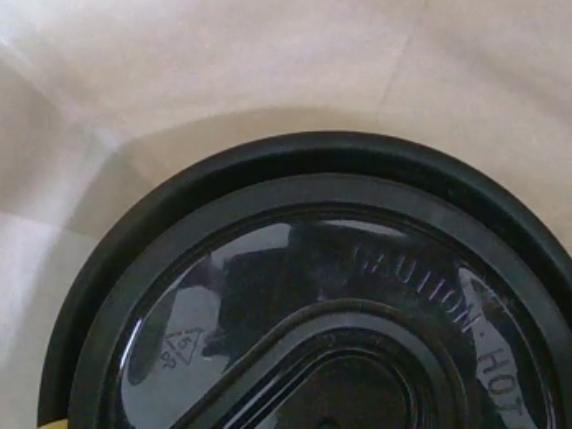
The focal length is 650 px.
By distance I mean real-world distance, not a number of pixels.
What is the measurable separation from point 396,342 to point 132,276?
0.119 ft

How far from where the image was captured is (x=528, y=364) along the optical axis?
0.278ft

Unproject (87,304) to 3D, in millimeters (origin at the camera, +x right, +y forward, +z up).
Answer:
(-28, 92, -13)

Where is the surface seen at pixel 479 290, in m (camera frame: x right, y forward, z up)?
(0.026, 0.087, -0.010)

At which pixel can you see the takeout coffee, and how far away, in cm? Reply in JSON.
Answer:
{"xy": [331, 403], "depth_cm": 8.5}

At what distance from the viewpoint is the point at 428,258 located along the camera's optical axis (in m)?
0.088

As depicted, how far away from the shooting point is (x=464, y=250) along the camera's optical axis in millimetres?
87

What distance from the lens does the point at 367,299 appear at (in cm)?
8.7

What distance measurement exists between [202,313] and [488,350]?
0.127 ft

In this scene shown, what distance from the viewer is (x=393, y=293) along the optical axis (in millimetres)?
87

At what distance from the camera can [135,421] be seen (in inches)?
3.33

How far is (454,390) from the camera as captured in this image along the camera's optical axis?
0.278 ft

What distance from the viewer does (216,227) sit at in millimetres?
88

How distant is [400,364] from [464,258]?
0.017m

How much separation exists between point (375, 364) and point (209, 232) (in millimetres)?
28
